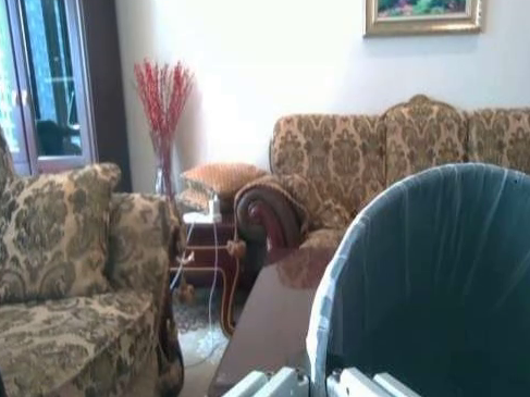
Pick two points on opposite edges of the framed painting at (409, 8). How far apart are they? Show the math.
Actual size ≈ 78.9 cm
Edges: (366, 8), (481, 8)
Size in the image = 481 − 366 = 115 px
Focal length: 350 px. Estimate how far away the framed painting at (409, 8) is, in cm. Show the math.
Distance from the camera = focal length × actual size / size in the image = 350 × 78.9 / 115 = 240.1 cm
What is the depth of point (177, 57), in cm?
261.1
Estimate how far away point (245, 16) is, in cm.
254.1
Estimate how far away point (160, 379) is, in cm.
128.7
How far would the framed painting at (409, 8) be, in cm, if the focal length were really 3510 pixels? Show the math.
Distance from the camera = focal length × actual size / size in the image = 3510 × 78.9 / 115 = 2408.2 cm
